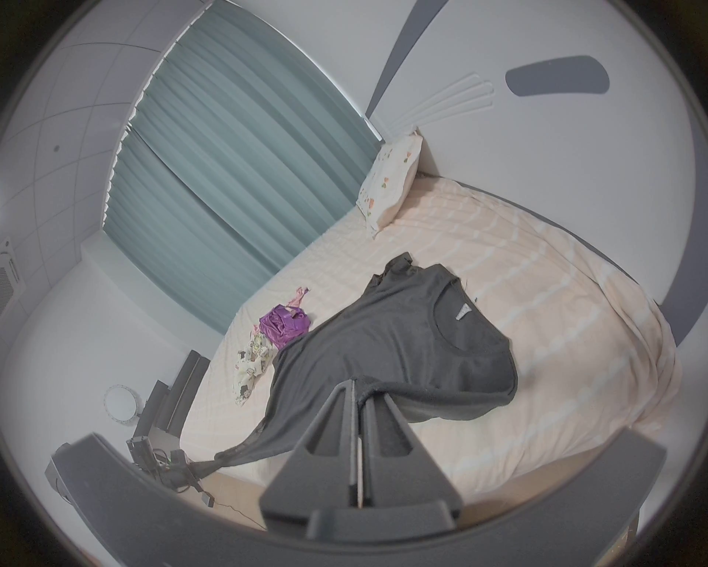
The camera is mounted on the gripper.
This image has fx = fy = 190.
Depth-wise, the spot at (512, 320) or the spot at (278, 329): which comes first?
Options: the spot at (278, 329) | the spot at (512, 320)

the spot at (512, 320)

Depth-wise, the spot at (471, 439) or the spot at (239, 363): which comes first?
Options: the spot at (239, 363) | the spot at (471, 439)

the spot at (471, 439)

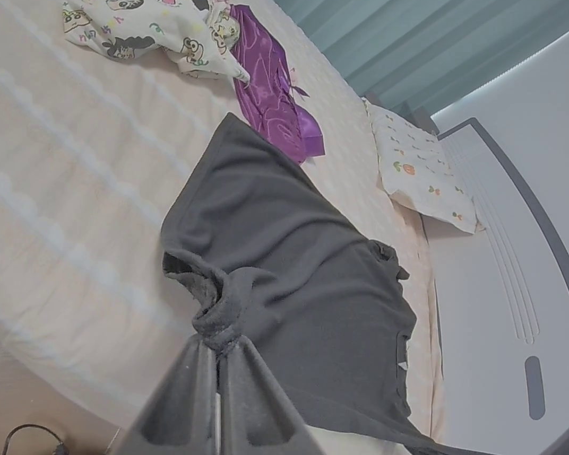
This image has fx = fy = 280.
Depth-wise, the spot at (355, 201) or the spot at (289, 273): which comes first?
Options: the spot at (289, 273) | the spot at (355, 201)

the spot at (289, 273)

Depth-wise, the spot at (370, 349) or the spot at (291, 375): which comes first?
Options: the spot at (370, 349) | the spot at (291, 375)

the spot at (291, 375)

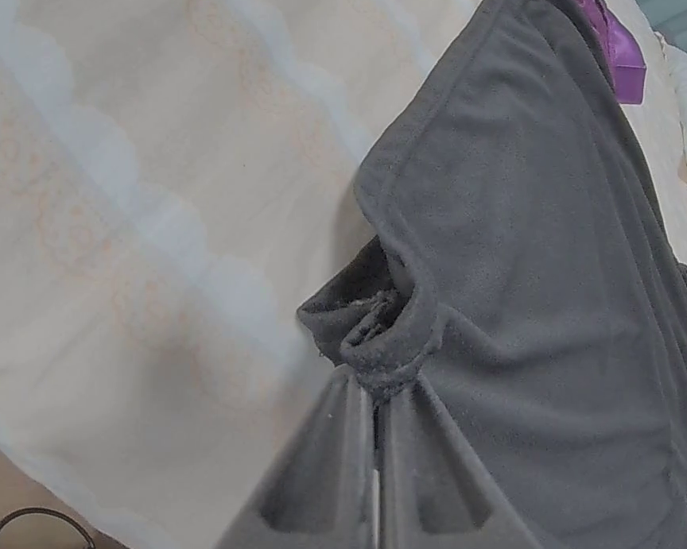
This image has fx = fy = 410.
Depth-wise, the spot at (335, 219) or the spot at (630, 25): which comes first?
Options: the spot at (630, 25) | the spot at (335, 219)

the spot at (335, 219)

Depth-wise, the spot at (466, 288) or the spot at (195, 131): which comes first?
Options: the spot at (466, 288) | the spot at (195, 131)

the spot at (195, 131)

